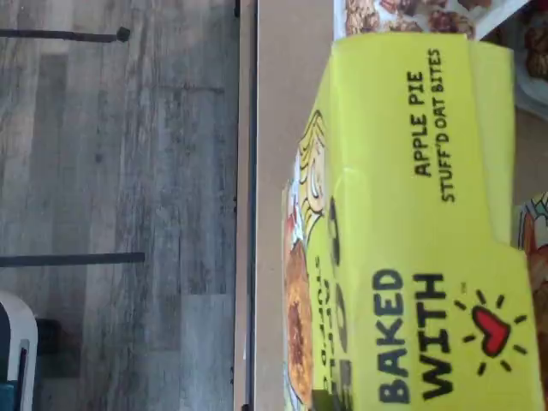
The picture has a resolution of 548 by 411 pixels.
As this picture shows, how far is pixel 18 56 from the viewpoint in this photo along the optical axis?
1061mm

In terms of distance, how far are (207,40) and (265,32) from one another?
86.0 cm

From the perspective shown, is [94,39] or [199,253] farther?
[94,39]

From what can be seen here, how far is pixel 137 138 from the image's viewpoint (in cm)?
104.0

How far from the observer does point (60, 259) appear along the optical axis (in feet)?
3.171

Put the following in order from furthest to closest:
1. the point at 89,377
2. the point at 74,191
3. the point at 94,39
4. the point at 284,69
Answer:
the point at 94,39, the point at 74,191, the point at 89,377, the point at 284,69

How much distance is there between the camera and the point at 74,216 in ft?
3.244

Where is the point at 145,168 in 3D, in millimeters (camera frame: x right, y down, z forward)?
(-271, -93, 1027)

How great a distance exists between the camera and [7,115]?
102.7cm

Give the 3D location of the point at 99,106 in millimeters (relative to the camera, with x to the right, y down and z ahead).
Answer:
(-367, -219, 1049)

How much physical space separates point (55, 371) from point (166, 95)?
567 millimetres

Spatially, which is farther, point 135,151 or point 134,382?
point 135,151

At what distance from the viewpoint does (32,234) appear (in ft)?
3.189

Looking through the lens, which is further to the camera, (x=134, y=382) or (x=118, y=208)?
(x=118, y=208)

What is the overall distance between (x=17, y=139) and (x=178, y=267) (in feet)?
1.329

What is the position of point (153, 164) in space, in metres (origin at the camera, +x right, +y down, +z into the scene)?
(-0.255, -0.100, 1.031)

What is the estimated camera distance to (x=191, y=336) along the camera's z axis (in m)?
0.957

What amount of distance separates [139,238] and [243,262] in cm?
22.0

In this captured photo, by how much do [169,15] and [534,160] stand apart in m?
0.981

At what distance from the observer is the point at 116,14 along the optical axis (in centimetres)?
110.5

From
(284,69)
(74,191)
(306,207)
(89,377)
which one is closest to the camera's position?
(306,207)

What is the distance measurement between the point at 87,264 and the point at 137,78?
1.290 ft

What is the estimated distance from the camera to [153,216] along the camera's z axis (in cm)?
100.5
